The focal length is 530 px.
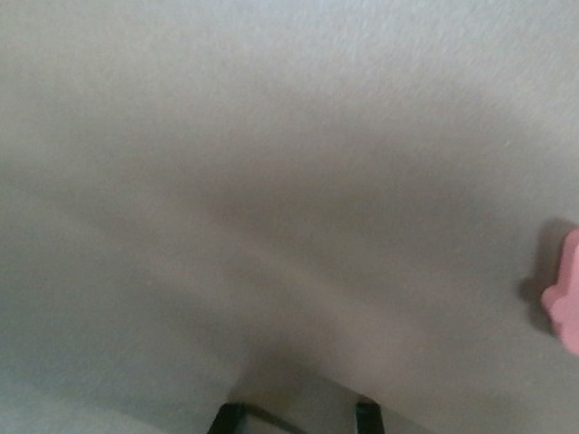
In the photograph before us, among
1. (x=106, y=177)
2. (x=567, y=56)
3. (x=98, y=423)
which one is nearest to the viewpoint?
(x=567, y=56)

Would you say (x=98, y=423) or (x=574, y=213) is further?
(x=98, y=423)

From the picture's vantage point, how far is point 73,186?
0.14 meters

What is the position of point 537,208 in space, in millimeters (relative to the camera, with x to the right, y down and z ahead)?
(62, -2, 128)

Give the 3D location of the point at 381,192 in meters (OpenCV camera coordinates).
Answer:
(0.023, -0.006, 0.131)

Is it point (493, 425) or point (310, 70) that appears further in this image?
point (493, 425)

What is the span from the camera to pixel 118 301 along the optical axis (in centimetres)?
14.8

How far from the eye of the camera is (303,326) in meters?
0.14

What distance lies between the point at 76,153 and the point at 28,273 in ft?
0.12

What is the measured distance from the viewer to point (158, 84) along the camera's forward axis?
0.425ft

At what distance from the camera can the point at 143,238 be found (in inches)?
5.57

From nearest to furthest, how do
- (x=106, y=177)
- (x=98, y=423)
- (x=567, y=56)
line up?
(x=567, y=56) → (x=106, y=177) → (x=98, y=423)

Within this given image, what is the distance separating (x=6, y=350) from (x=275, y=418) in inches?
3.12

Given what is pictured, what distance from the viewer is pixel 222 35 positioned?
0.12 metres

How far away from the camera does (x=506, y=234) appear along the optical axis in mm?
131

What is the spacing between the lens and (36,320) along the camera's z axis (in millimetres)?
152

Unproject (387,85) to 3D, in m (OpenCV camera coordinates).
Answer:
(0.023, -0.031, 0.124)

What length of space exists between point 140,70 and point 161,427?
102mm

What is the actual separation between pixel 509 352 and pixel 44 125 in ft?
0.44

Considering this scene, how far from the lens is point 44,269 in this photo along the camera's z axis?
0.483 ft

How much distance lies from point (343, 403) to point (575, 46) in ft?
0.36

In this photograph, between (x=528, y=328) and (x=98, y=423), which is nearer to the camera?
(x=528, y=328)

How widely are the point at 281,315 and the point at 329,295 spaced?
1.4 centimetres
